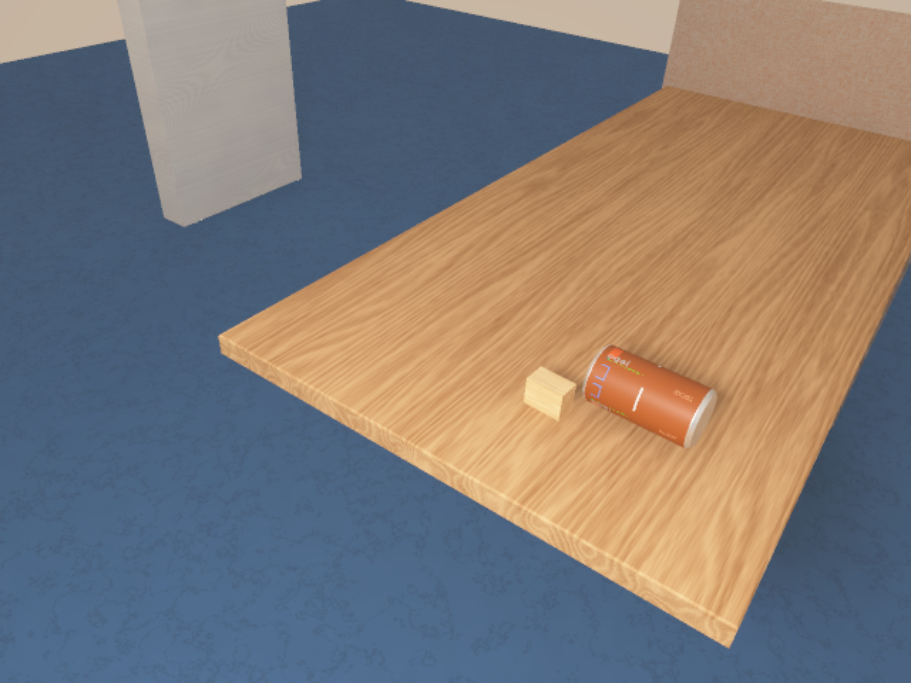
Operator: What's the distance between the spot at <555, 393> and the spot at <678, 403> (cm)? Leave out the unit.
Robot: 12.1
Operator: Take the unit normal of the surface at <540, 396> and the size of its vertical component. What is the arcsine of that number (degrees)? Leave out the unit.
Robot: 0
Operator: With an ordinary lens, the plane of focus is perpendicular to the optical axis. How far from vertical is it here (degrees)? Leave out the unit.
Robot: 36
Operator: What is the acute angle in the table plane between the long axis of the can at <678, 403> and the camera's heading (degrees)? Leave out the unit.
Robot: 54
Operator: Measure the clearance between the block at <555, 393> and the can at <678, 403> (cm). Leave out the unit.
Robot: 0.7
